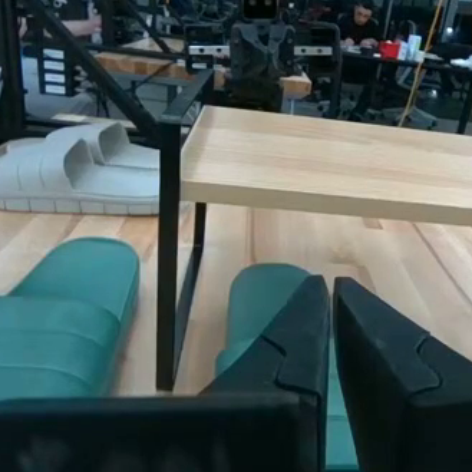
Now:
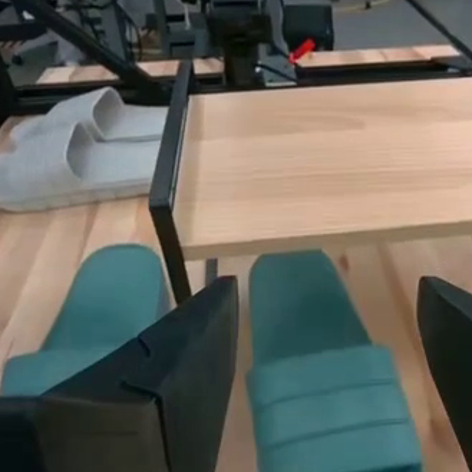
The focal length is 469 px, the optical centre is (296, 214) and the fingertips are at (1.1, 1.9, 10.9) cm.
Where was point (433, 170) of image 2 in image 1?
[435, 175]
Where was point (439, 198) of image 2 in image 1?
[439, 191]
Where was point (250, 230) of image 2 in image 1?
[252, 181]
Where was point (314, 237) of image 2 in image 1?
[314, 194]
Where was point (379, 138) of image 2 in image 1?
[384, 152]
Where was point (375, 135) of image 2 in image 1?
[380, 150]
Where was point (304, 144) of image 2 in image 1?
[312, 145]
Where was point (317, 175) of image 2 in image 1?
[323, 162]
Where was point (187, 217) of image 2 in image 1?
[189, 164]
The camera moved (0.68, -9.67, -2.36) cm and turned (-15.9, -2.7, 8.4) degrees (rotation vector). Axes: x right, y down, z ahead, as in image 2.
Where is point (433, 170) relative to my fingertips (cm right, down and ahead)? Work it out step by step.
Same point in image 1: (435, 175)
Lens distortion: small
Without the rotation = (435, 175) rotated by (15.9, 2.7, -8.4) degrees = (453, 12)
Parallax in y = 12 - 170 = -158 px
Pixels from centre = 12 - 214 = -202 px
Depth = (focal length * move down - pixels from centre * move ahead) / parallax = (469 * (-9.67) - (-202) * (-2.36)) / (-158) = (-4535.23 - 476.72) / (-158) = -5011.95 / (-158) = 31.7 cm
Right of the camera = (x - centre x) * depth / focal length = (433 - 296) * 31.7 / 469 = 9.3 cm
Down from the camera = (y - centre y) * depth / focal length = (170 - 214) * 31.7 / 469 = -3.0 cm
From the fingertips = (right, down, depth) - fingertips = (9.3, -3.0, 31.7) - (1.1, 1.9, 10.9) = (8.2, -4.9, 20.8) cm
Between the fingers? no
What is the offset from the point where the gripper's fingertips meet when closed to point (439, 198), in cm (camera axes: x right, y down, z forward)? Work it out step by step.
Same point in image 1: (439, 191)
Lens distortion: small
Without the rotation = (439, 191) rotated by (15.9, 2.7, -8.4) degrees = (458, 29)
Parallax in y = 29 - 198 = -169 px
Pixels from centre = 29 - 214 = -185 px
Depth = (focal length * move down - pixels from centre * move ahead) / parallax = (469 * (-9.67) - (-185) * (-2.36)) / (-169) = (-4535.23 - 436.6) / (-169) = -4971.83 / (-169) = 29.4 cm
Right of the camera = (x - centre x) * depth / focal length = (439 - 296) * 29.4 / 469 = 9.0 cm
Down from the camera = (y - centre y) * depth / focal length = (198 - 214) * 29.4 / 469 = -1.0 cm
From the fingertips = (right, down, depth) - fingertips = (9.0, -1.0, 29.4) - (1.1, 1.9, 10.9) = (7.9, -2.9, 18.5) cm
Between the fingers? no
